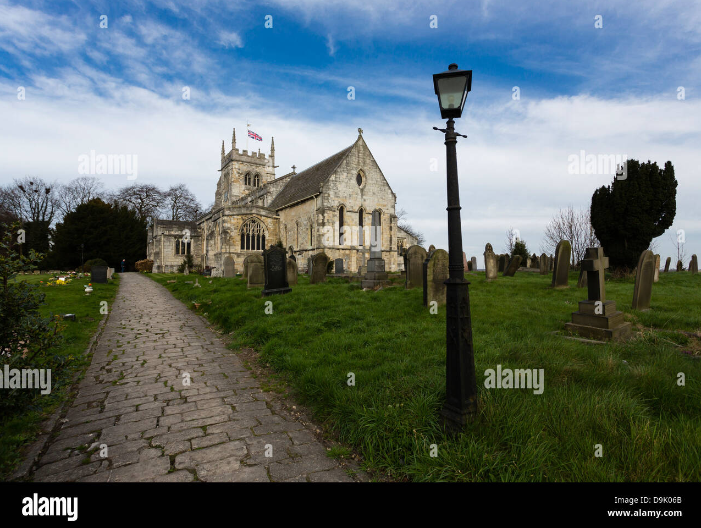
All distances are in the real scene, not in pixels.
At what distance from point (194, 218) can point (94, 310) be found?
43.3 m

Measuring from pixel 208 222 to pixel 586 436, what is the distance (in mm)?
34658

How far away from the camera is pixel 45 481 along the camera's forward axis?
8.25ft

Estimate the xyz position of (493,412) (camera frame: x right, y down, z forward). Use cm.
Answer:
(122, 127, 279)

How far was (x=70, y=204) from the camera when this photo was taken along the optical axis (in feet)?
139

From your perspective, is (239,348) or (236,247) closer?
(239,348)

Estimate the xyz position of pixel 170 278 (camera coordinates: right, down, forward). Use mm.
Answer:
(-13465, 1039, 24465)

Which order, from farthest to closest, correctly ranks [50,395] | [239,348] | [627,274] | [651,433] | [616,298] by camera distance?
[627,274], [616,298], [239,348], [50,395], [651,433]

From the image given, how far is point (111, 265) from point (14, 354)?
41.4 metres

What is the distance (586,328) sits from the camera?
5.63 m

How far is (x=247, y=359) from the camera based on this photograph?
554cm

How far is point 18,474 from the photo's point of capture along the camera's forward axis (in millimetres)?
2563

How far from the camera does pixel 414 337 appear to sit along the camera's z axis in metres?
5.23

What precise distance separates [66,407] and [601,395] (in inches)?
225

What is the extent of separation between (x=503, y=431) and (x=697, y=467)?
115 cm

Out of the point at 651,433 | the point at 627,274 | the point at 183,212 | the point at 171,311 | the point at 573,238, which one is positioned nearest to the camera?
the point at 651,433

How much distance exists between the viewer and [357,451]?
286cm

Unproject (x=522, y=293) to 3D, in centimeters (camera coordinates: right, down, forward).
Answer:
(507, 88, 959)

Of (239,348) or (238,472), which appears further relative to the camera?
(239,348)

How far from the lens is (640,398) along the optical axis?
10.3 ft

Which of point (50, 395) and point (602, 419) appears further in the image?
point (50, 395)

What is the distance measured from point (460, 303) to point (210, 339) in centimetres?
583

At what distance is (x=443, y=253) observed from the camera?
26.9 feet
